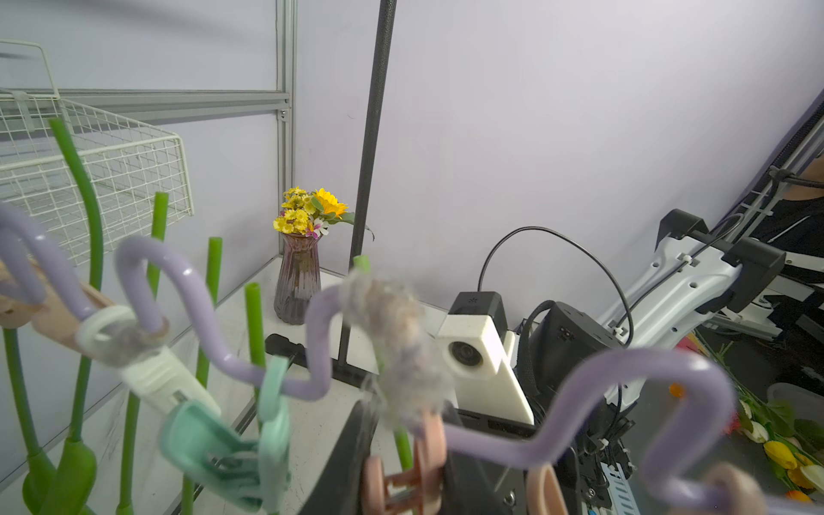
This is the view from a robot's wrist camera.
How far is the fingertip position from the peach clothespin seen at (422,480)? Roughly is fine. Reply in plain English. The peach clothespin seen at (422,480) is 1 inch away.
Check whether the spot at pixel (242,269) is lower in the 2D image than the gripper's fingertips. No.
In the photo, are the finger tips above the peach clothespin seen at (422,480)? Yes.
